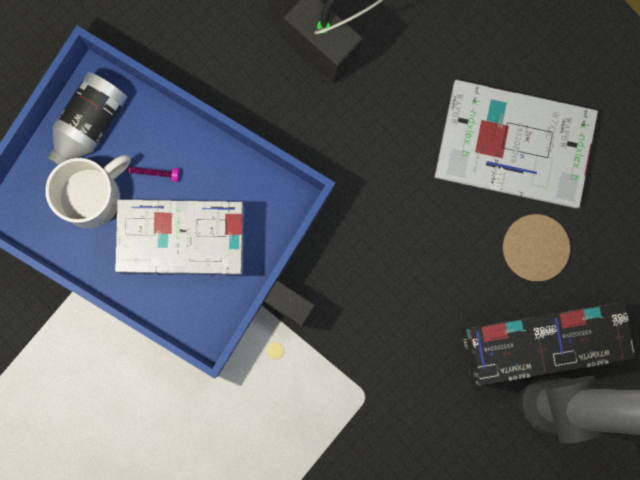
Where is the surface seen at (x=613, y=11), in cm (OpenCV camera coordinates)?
(41.6, -32.4, 152.6)

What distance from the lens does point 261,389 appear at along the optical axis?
1.46m

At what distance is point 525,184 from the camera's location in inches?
58.62

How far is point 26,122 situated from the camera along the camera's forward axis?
1.43 m

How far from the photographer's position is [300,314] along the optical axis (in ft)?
4.60

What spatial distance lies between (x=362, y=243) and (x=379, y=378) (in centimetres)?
18.6

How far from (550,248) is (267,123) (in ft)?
1.41

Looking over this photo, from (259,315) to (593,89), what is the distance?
56.6 centimetres

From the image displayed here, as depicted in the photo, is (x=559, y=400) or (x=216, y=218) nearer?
(x=559, y=400)

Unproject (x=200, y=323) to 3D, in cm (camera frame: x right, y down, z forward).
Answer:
(-16.3, 11.4, 146.5)

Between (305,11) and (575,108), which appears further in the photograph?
(575,108)

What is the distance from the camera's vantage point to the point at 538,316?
145.9cm

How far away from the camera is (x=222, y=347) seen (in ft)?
4.80

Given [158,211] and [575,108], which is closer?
[158,211]

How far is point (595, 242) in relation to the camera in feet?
4.91

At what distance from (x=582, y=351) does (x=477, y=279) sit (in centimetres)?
17.3

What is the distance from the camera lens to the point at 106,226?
1.47 m
